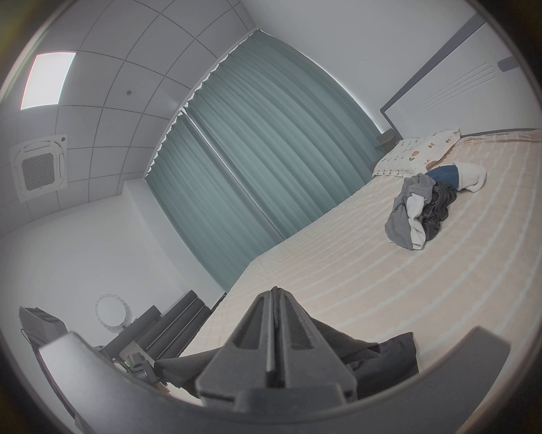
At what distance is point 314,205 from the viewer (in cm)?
169.2

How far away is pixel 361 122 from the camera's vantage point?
50.60 inches

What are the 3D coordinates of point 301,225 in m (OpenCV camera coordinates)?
(0.394, 0.105, 1.805)

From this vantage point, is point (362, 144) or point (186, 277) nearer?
point (362, 144)

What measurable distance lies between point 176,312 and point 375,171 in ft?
9.834

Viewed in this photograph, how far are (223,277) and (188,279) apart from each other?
0.624m

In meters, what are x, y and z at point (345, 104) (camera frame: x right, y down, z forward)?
(0.834, -1.256, 1.271)

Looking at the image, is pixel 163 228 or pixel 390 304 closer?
pixel 390 304

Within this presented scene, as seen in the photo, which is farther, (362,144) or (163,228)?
(163,228)

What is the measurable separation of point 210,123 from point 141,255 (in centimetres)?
237.1

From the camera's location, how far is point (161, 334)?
1.329 meters

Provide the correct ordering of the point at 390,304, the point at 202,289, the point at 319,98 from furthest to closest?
the point at 202,289 > the point at 319,98 > the point at 390,304

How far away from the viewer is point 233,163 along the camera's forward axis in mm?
1822

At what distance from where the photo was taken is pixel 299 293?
563 millimetres

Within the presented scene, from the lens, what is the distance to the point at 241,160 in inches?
70.18

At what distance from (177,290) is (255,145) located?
2.586 meters

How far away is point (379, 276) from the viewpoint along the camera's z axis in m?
0.353

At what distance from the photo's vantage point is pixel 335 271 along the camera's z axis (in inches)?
20.86

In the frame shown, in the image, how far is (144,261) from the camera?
1918 millimetres

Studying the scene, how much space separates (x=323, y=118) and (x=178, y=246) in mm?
2962

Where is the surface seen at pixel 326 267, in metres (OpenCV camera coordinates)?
(0.246, 0.218, 0.603)

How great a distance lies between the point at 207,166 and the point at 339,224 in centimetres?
188.2

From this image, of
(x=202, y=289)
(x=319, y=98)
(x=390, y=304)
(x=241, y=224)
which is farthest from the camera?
(x=202, y=289)
